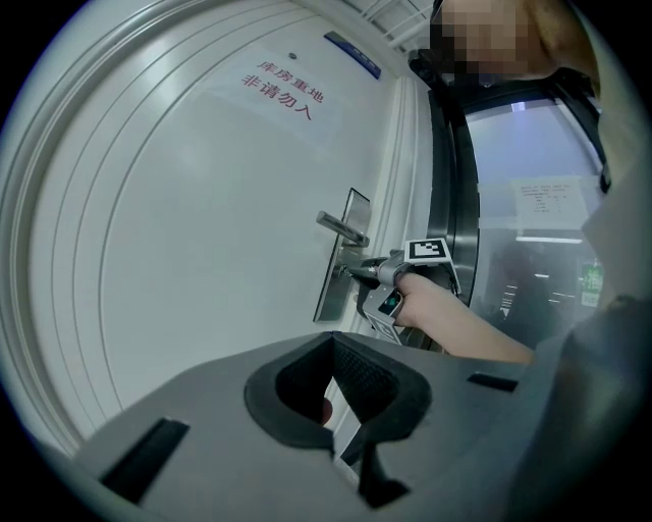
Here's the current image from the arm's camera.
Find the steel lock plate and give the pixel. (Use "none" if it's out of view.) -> (338, 261)
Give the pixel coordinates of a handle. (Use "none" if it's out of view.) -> (340, 228)
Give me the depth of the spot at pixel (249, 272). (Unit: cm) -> About 25.5 cm
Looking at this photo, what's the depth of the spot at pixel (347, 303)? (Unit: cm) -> About 37.2 cm
